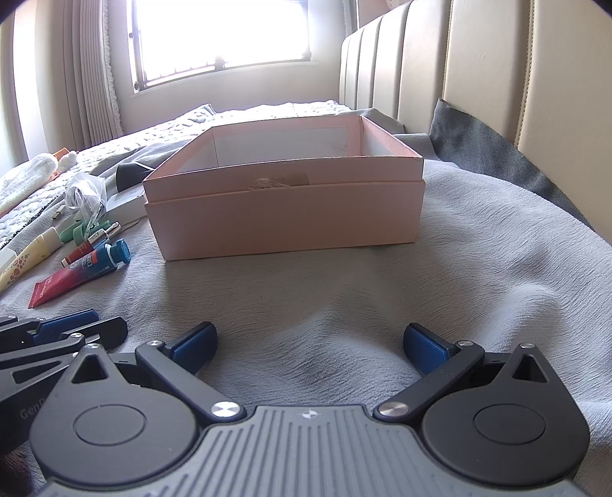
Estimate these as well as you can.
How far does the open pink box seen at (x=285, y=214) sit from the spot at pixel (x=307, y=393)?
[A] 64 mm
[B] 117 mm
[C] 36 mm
B
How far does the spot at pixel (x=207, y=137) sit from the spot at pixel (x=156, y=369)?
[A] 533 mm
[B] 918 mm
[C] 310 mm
C
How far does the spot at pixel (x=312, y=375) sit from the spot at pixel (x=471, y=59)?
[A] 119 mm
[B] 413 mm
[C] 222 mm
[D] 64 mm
B
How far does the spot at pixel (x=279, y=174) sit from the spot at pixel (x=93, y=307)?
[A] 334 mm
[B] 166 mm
B
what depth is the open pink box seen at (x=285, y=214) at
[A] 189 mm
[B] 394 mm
A
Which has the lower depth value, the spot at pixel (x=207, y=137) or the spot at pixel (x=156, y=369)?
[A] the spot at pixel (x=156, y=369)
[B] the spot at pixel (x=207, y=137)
A
